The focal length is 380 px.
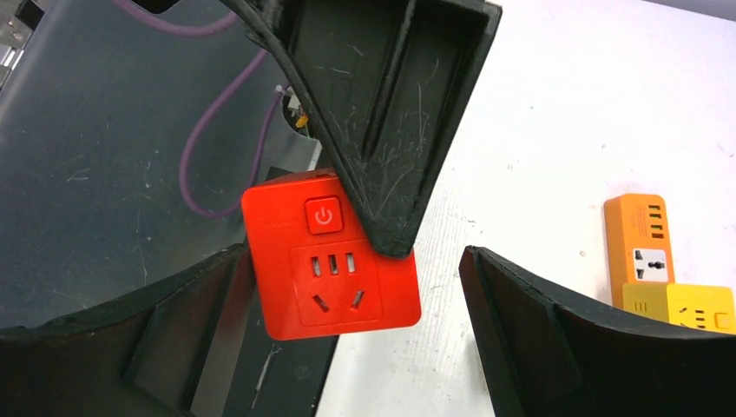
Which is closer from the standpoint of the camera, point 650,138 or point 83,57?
point 650,138

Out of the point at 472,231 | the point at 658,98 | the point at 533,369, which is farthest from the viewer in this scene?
the point at 658,98

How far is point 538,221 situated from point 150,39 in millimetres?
551

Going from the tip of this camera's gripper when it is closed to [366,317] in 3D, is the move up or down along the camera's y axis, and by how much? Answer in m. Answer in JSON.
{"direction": "down", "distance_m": 0.021}

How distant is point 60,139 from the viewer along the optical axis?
1.535 feet

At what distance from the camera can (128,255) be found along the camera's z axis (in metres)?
0.431

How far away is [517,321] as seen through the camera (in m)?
0.097

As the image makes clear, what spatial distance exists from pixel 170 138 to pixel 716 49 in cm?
71.1

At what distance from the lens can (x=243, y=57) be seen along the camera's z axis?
49.3 cm

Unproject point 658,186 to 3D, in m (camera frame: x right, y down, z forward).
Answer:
(0.350, -0.026, 0.445)

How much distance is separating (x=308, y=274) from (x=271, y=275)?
0.54 inches

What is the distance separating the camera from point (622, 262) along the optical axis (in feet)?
1.317

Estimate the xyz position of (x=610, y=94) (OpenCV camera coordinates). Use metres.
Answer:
(0.312, -0.144, 0.474)

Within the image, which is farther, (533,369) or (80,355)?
(533,369)

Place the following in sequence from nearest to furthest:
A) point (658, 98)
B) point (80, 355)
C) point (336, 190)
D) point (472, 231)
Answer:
point (80, 355), point (336, 190), point (472, 231), point (658, 98)

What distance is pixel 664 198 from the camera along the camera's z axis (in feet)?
1.449

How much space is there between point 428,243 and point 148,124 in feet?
1.234

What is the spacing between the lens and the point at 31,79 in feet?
1.605

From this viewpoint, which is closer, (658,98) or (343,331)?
(343,331)

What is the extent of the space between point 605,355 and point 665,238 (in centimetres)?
44.1

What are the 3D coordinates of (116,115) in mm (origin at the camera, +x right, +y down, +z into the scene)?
(-316, -117, 474)

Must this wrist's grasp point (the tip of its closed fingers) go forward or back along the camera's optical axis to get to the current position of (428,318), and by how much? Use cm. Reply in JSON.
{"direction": "forward", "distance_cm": 26.4}

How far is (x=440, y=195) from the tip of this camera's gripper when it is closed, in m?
0.312

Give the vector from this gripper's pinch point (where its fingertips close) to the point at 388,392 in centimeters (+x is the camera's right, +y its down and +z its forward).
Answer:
(2.7, 17.6, 24.6)

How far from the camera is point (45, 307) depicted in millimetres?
418

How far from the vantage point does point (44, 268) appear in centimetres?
42.8

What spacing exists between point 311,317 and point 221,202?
34.5 cm
